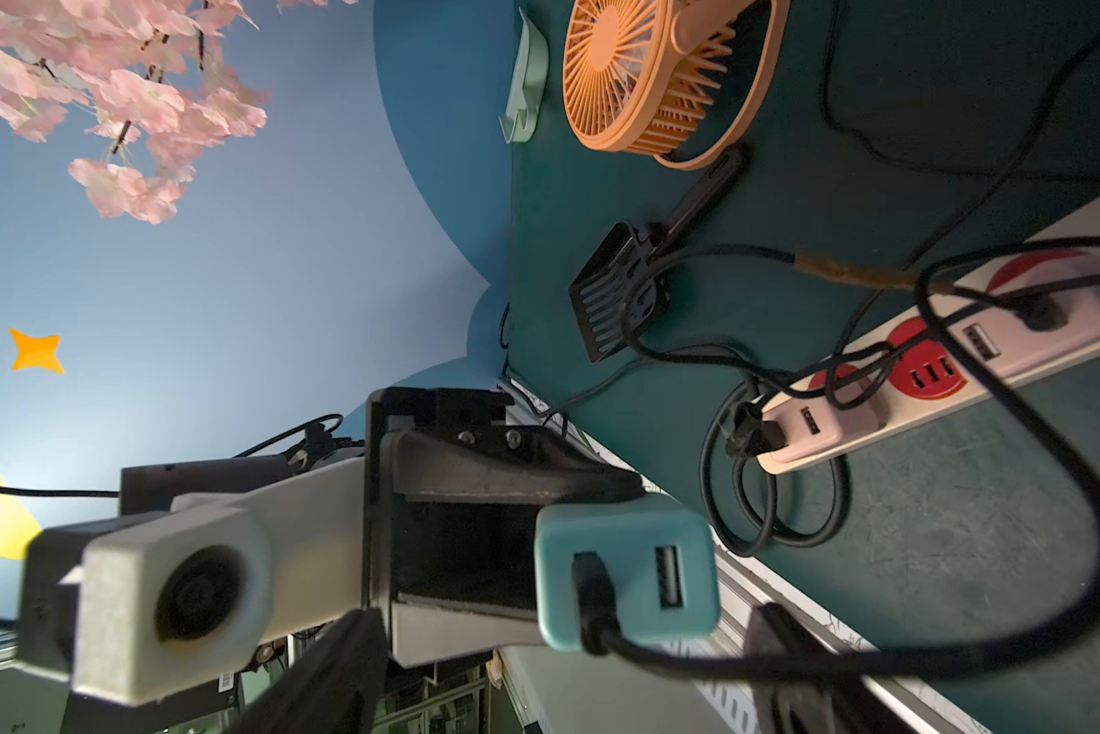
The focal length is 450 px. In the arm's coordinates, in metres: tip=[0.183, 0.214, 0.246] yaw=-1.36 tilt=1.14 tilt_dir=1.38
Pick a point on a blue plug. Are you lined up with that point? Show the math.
Blue plug: at (649, 537)
Spot straight below the gripper: (576, 645)
Gap right in the image: about 0.003 m
Gap up in the image: about 0.021 m
Image right, in the arm's axes = (cos(yaw), sin(yaw)) = (cos(-1.36), sin(-1.36)) = (0.209, -0.978)
Image up, in the arm's axes = (-sin(yaw), cos(yaw)) = (0.978, 0.209)
Move = gap right * image right + gap up * image up = 0.003 * (0.209, -0.978) + 0.021 * (0.978, 0.209) = (0.021, 0.001) m
Target = tip + move = (0.183, 0.214) + (0.021, 0.001) = (0.204, 0.215) m
Distance to move = sqrt(0.021^2 + 0.001^2) = 0.021 m
Lined up (within 0.02 m)? 0.021 >= 0.02, so no
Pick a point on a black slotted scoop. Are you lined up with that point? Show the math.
Black slotted scoop: at (626, 251)
Spot straight below the gripper: (576, 645)
Gap right in the image: about -0.294 m (measured in the arm's xy plane; from this camera angle, the point appears right of the landing spot)
Gap up in the image: about 0.133 m
Image right, in the arm's axes = (cos(yaw), sin(yaw)) = (cos(-1.36), sin(-1.36)) = (0.209, -0.978)
Image up, in the arm's axes = (-sin(yaw), cos(yaw)) = (0.978, 0.209)
Move = gap right * image right + gap up * image up = -0.294 * (0.209, -0.978) + 0.133 * (0.978, 0.209) = (0.069, 0.315) m
Target = tip + move = (0.183, 0.214) + (0.069, 0.315) = (0.252, 0.529) m
Distance to move = sqrt(0.069^2 + 0.315^2) = 0.322 m
Lined up (within 0.02 m)? 0.322 >= 0.02, so no
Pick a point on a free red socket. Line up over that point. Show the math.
Free red socket: at (927, 377)
Spot straight below the gripper: (576, 645)
Gap right in the image: about -0.034 m (measured in the arm's xy plane; from this camera angle, the point appears right of the landing spot)
Gap up in the image: about 0.042 m
Image right, in the arm's axes = (cos(yaw), sin(yaw)) = (cos(-1.36), sin(-1.36)) = (0.209, -0.978)
Image up, in the arm's axes = (-sin(yaw), cos(yaw)) = (0.978, 0.209)
Move = gap right * image right + gap up * image up = -0.034 * (0.209, -0.978) + 0.042 * (0.978, 0.209) = (0.034, 0.042) m
Target = tip + move = (0.183, 0.214) + (0.034, 0.042) = (0.217, 0.256) m
Distance to move = sqrt(0.034^2 + 0.042^2) = 0.054 m
Lined up before the move (within 0.02 m)? 0.054 >= 0.02, so no
